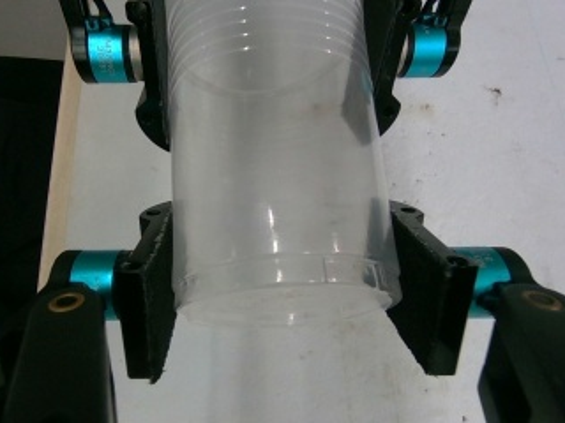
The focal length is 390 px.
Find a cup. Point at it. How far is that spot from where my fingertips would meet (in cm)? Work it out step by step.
Where the fingertips would meet: pixel (266, 233), depth ≈ 11.2 cm
Cup: pixel (278, 192), depth ≈ 7.3 cm
Ahead = object depth - fingertip depth = 7.3 - 11.2 = -3.9 cm
Right of the fingertips ≈ -0.1 cm
Down from the fingertips ≈ -1.0 cm
Total distance = sqrt(ahead^2 + right^2 + down^2) = sqrt((-3.9)^2 + (-0.1)^2 + (-1.0)^2) = 4.0 cm
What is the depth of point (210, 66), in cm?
8.1
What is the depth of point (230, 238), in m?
0.073
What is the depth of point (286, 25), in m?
0.078
